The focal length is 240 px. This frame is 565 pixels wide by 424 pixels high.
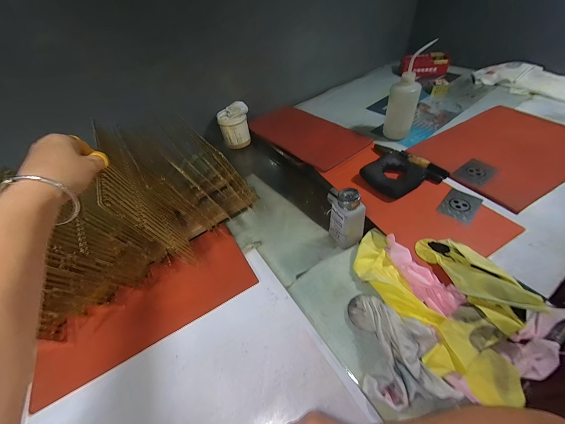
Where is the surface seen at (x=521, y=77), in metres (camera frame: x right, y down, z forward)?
(0.837, -0.472, 0.846)

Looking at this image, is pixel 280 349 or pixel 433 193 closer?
pixel 280 349

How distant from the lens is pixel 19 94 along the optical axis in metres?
0.92

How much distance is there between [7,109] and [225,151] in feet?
2.83

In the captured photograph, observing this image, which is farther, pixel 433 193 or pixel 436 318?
pixel 433 193

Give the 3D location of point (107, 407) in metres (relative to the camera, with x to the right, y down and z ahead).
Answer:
(-0.267, 0.298, 0.368)

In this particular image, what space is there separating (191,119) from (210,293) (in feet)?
2.03

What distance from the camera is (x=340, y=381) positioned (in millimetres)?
352

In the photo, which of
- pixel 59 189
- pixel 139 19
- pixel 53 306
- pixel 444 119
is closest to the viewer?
pixel 59 189

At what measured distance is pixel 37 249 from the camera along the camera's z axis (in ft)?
0.71

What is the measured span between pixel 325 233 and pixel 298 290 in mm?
151

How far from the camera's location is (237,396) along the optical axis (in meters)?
0.35

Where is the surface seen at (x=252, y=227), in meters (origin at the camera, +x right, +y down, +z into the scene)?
(-0.072, 0.038, 0.585)

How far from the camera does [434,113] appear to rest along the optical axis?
78.9cm

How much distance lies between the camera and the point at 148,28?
0.68m

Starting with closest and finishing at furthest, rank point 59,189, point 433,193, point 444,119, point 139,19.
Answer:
1. point 59,189
2. point 433,193
3. point 139,19
4. point 444,119

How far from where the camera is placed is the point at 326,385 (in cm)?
35.1

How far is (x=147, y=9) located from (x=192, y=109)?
26.4cm

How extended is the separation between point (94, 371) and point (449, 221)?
2.352 feet

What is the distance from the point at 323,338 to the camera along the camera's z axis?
40.0 centimetres

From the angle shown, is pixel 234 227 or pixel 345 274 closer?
pixel 345 274

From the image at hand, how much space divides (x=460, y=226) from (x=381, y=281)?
219 mm

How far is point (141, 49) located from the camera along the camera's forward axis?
2.349 feet
